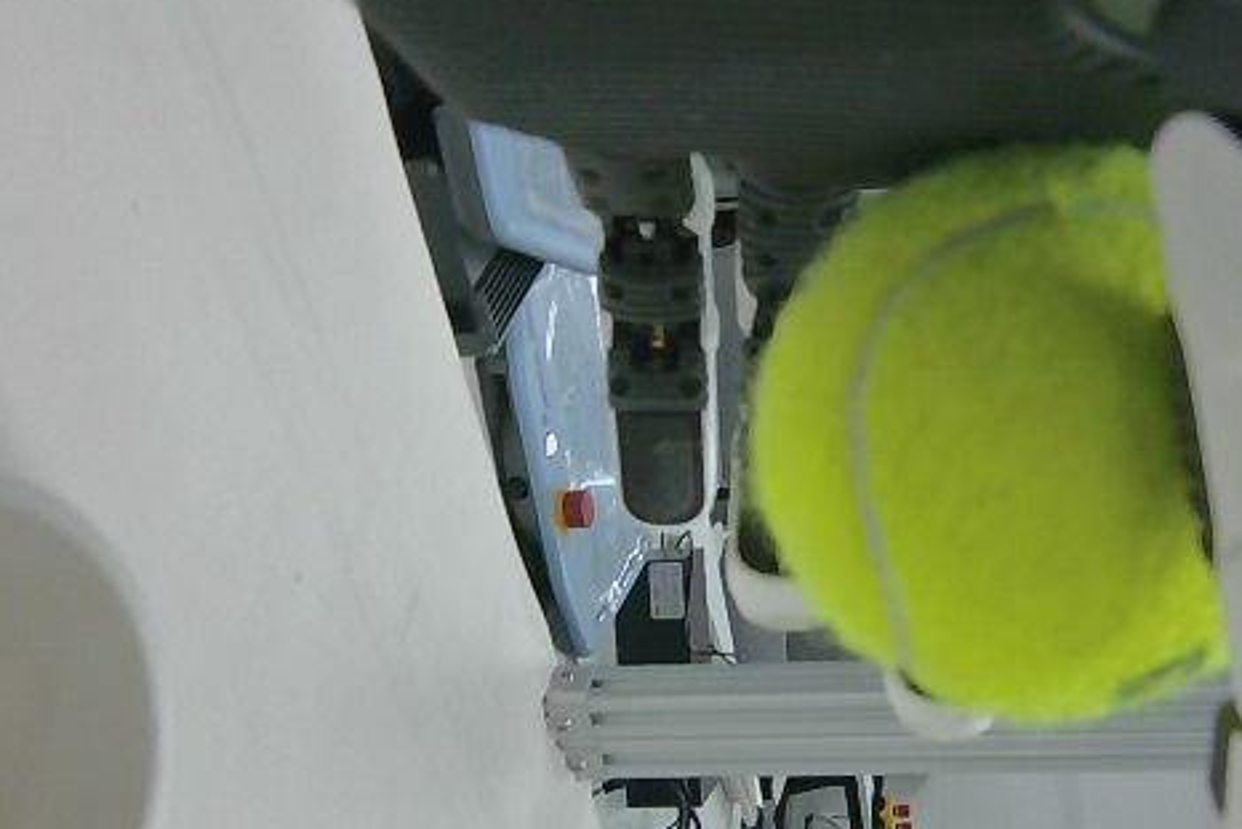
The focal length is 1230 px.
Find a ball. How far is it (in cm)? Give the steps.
Location: (971, 425)
Edge pixels: (927, 172), (1011, 717)
Size in pixels = sqrt((1011 - 927)^2 + (717 - 172)^2) = 551 px
Actual size ≈ 4.7 cm
Distance from the camera = focal length * actual size / size in pixels = 1230 * 4.7 / 551 = 10.5 cm
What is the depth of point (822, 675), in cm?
69.1
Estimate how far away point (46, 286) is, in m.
0.346
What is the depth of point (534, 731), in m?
0.690
